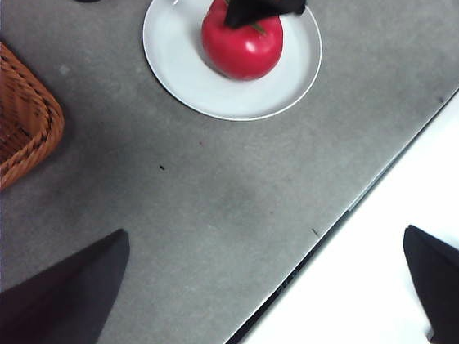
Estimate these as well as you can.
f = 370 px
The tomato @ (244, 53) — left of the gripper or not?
Yes.
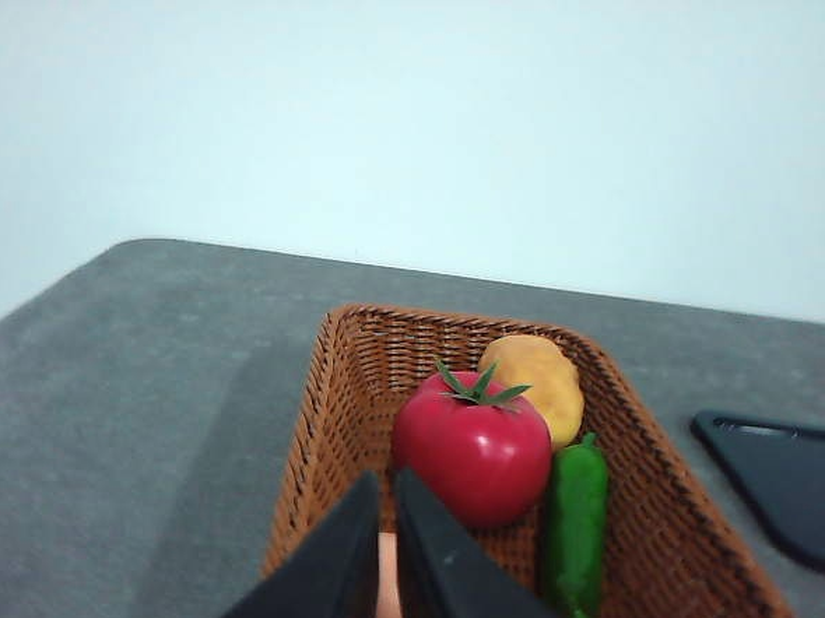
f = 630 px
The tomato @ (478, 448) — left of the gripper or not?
No.
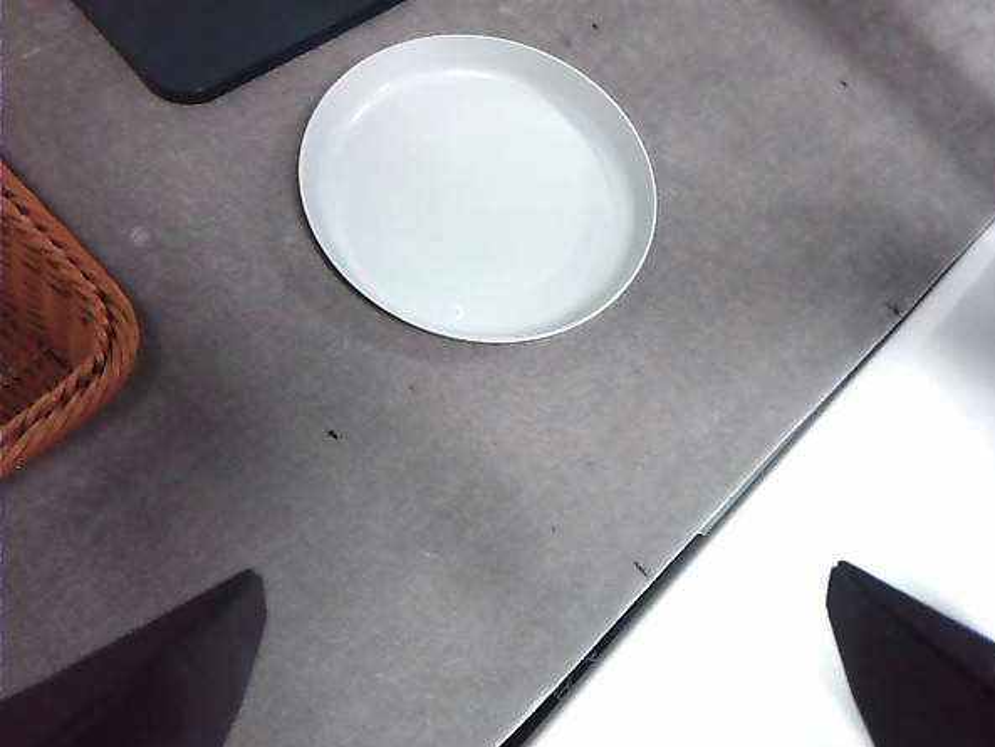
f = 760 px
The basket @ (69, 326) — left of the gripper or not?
Yes.
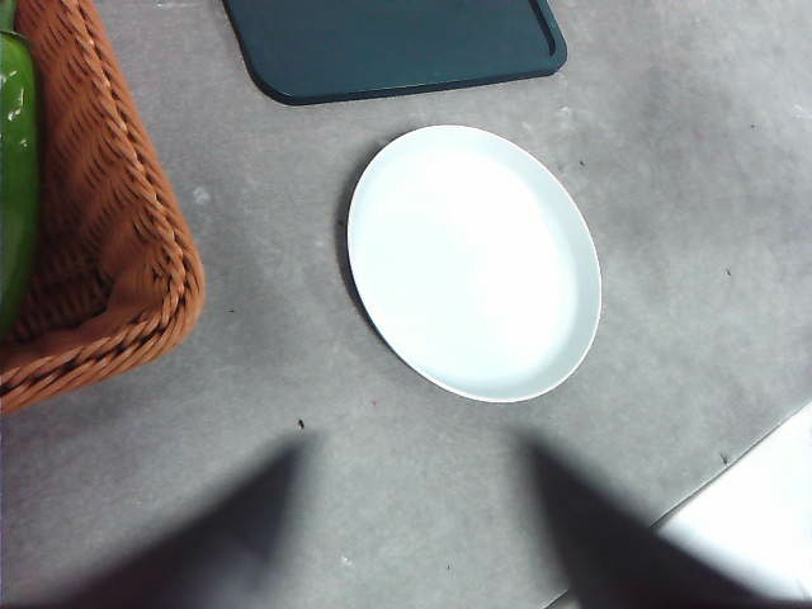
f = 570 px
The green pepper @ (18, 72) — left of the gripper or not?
Yes.
